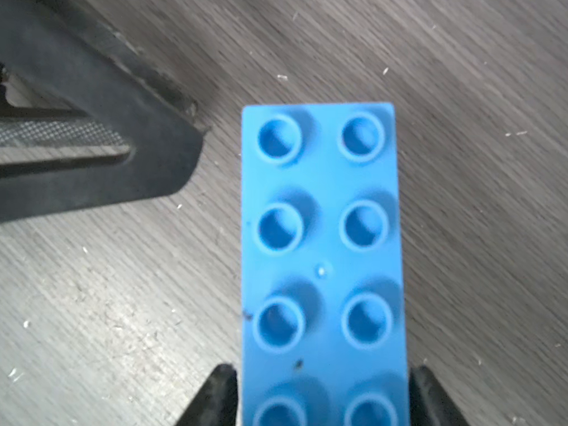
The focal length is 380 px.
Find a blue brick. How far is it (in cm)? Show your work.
Pixel: (325, 396)
Edges: (242, 284), (401, 279)
Size in the image = sqrt((401 - 242)**2 + (284 - 279)**2) = 159 px
Physical size ~ 3.3 cm
Distance from the camera = focal length * physical size / size in the image = 380 * 3.3 / 159 = 7.9 cm
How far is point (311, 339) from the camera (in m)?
0.07
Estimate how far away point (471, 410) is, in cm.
14.3
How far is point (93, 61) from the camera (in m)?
0.07
